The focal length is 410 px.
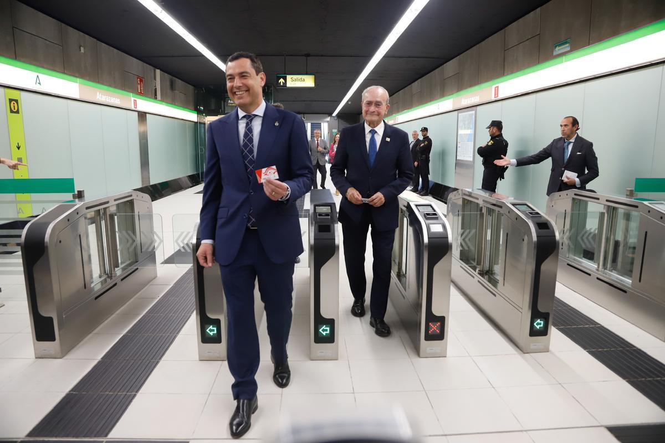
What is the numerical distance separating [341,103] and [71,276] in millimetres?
18296

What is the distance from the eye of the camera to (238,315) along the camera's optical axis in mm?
1979

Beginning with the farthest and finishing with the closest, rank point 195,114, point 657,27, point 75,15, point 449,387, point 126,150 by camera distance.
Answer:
point 195,114 → point 126,150 → point 75,15 → point 657,27 → point 449,387

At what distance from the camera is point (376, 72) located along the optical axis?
1129cm

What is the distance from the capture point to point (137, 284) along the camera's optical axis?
3859 mm

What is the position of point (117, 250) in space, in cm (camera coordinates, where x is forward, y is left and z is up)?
(354, 184, -25)

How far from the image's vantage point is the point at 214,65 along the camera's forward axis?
405 inches

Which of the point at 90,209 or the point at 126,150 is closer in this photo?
the point at 90,209

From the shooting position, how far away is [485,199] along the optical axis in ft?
11.5

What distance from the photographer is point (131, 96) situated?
8.98 meters

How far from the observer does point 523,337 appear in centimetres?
276

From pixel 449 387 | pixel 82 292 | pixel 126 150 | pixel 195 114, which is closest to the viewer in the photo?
pixel 449 387

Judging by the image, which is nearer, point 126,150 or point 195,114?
point 126,150

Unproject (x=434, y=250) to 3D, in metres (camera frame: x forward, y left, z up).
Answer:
(2.63, -0.64, -0.18)

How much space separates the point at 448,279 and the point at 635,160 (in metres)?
3.26

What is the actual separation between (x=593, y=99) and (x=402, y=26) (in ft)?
10.7

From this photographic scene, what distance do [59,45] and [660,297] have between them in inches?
324

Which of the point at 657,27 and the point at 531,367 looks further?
the point at 657,27

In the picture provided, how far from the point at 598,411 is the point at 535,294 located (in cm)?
77

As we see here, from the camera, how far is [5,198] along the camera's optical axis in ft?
17.5

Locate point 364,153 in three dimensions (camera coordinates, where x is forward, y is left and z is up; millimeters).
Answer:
(2842, -222, 465)

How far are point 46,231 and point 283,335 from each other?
165cm

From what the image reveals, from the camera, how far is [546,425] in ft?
6.61
